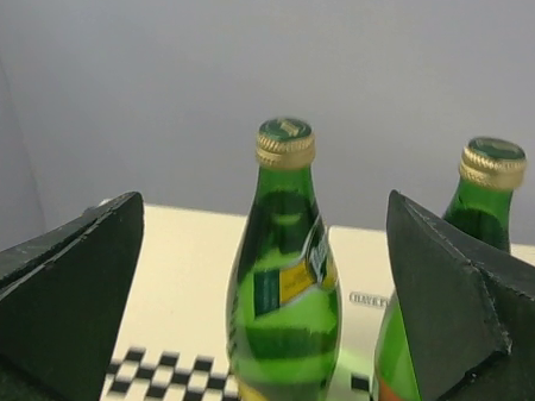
Is the green bottle at (492,163) right of the gripper or left of it?
A: right
B: left
A
camera to the green bottle at (492,163) distance pls
A: 402 mm
B: 212 mm
C: 762 mm
B
